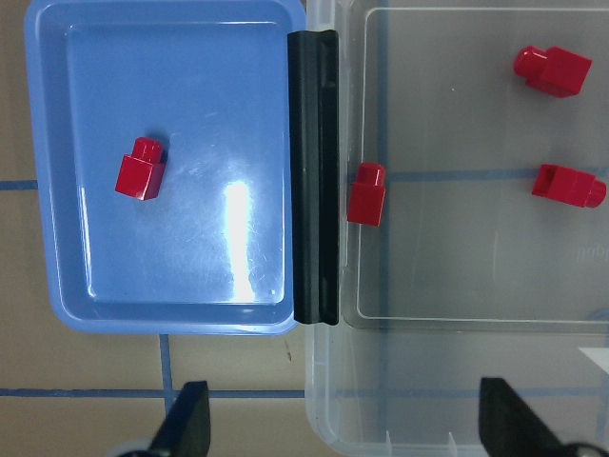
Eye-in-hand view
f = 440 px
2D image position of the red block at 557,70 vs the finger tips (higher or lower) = higher
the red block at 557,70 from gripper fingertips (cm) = 36.2
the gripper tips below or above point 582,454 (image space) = above
